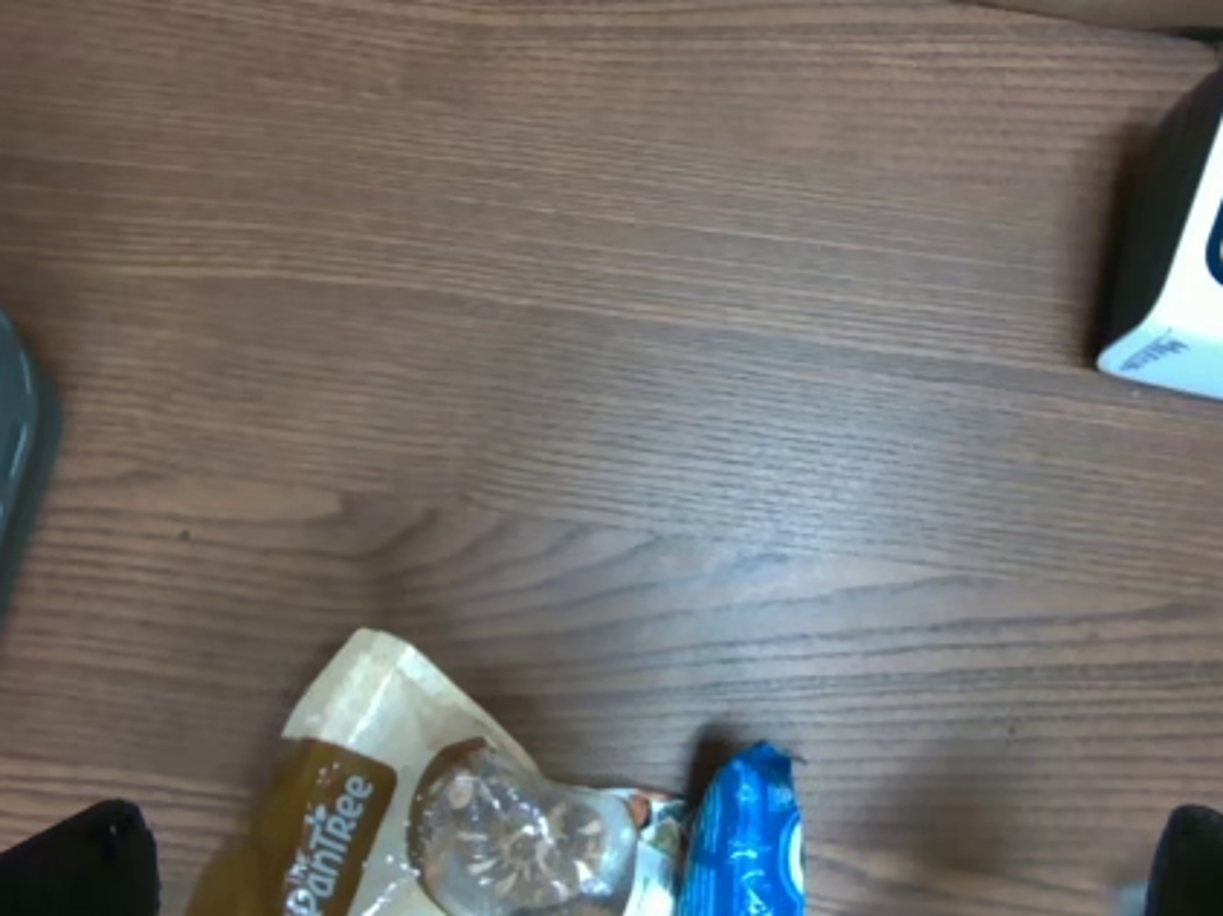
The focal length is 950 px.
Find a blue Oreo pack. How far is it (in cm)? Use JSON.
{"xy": [740, 894], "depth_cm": 35.0}
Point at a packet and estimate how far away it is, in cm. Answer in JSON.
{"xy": [433, 908], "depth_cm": 34.9}
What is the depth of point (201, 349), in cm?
39.4
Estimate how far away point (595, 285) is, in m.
0.404
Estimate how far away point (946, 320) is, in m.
0.411
